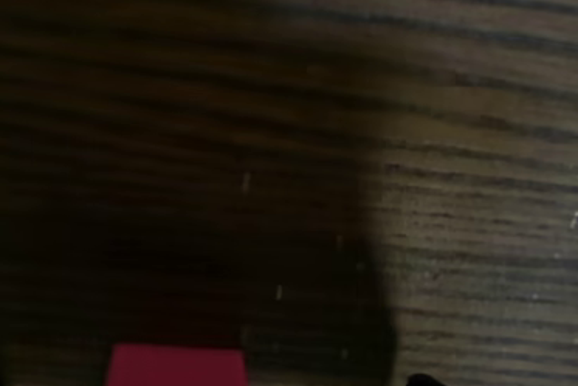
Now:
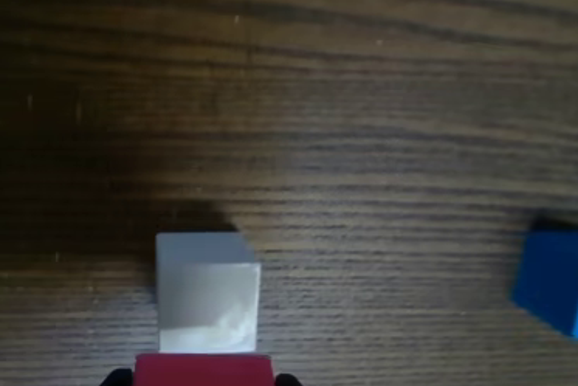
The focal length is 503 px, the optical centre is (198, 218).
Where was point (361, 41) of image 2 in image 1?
out of view
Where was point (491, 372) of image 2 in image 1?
out of view
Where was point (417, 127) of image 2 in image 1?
out of view
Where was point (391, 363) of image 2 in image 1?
out of view
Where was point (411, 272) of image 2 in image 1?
out of view
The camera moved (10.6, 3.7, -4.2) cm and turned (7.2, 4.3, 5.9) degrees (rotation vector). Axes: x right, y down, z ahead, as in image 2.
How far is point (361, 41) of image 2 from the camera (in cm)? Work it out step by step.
Same point in image 1: out of view, so can't triangulate
Estimated depth ~ 14.1 cm
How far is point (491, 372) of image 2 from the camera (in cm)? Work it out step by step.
Same point in image 1: out of view, so can't triangulate
Estimated depth ~ 17.8 cm
